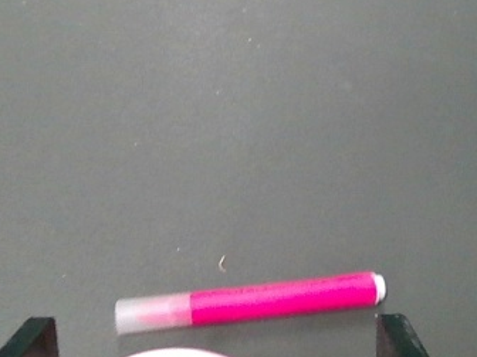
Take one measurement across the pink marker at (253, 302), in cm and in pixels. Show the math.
Actual size ≈ 13.5 cm
Endpoints: (116, 318), (385, 287)
Size in the image = √((385 - 116)² + (318 - 287)²) = 271 px
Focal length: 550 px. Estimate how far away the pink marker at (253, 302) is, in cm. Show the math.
Depth = focal length · actual size / size in the image = 550 · 13.5 / 271 = 27.4 cm
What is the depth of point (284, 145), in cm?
32.8
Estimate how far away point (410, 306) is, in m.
0.28
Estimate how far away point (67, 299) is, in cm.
27.0
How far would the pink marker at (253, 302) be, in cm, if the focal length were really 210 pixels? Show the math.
Depth = focal length · actual size / size in the image = 210 · 13.5 / 271 = 10.5 cm
